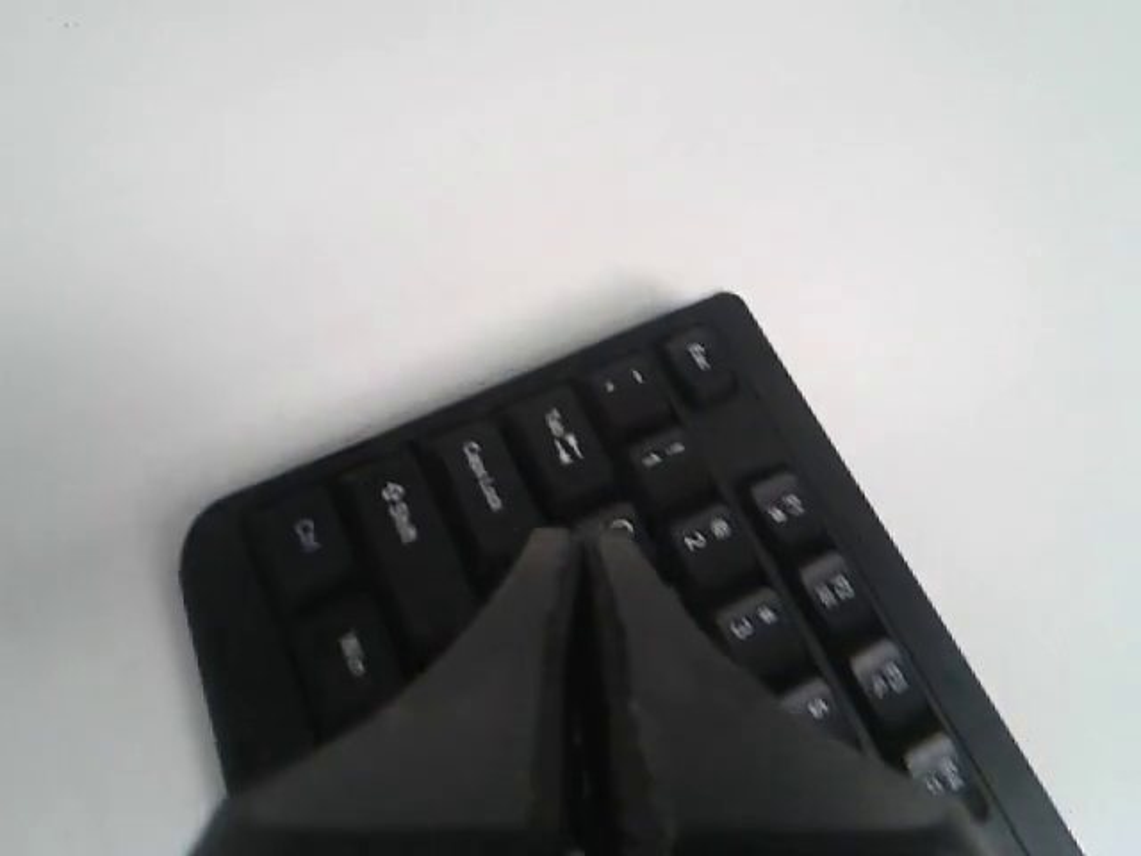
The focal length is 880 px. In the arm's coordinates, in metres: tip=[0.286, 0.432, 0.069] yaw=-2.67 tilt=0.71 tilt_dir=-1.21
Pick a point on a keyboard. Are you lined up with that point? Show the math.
Keyboard: pixel (339, 571)
Where the gripper would land if lowered vertically: (533, 663)
Offset right in the picture ~ -0.041 m
Offset up in the picture ~ 0.016 m
Picture right, in the arm's axes = (cos(yaw), sin(yaw)) = (cos(-2.67), sin(-2.67)) = (-0.891, -0.454)
Picture up, in the arm's axes = (-sin(yaw), cos(yaw)) = (0.454, -0.891)
Move = offset right * picture right + offset up * picture up = -0.041 * (-0.891, -0.454) + 0.016 * (0.454, -0.891) = (0.044, 0.004) m
Target = tip + move = (0.286, 0.432) + (0.044, 0.004) = (0.330, 0.436) m
Distance to move = sqrt(0.044**2 + 0.004**2) = 0.044 m
Lined up (within 0.02 m)? 0.044 >= 0.02, so no
